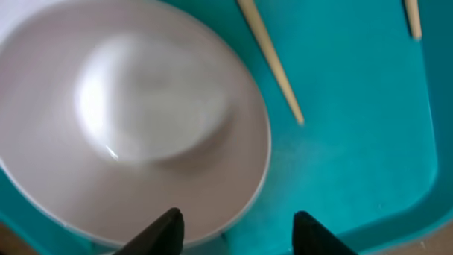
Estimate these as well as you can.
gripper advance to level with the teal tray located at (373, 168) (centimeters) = 7
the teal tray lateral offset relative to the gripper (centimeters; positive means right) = 10
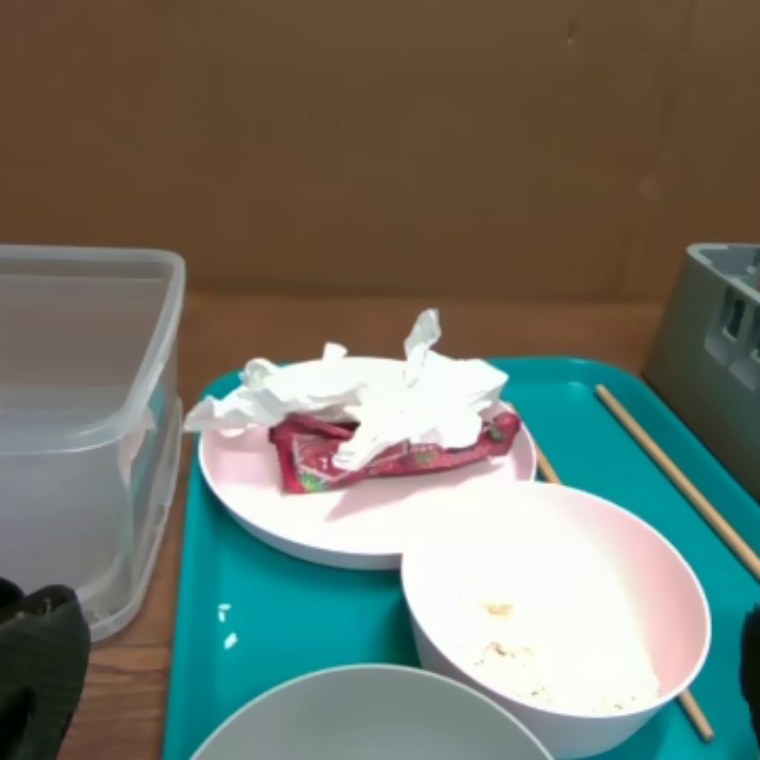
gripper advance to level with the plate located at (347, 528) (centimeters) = 21
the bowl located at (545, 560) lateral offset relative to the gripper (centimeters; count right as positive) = 6
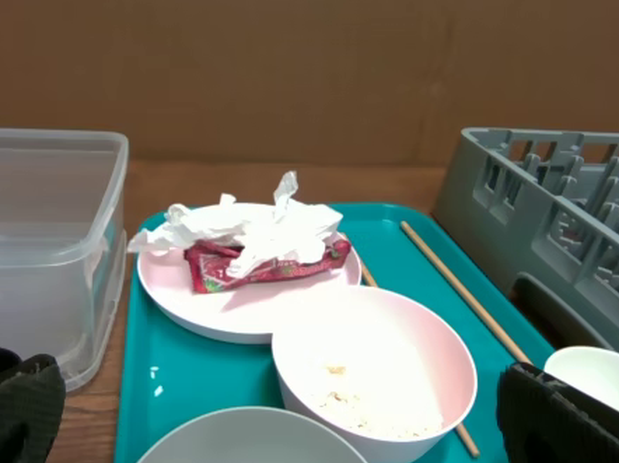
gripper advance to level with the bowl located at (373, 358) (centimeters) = 17
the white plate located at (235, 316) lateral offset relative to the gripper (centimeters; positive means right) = -4
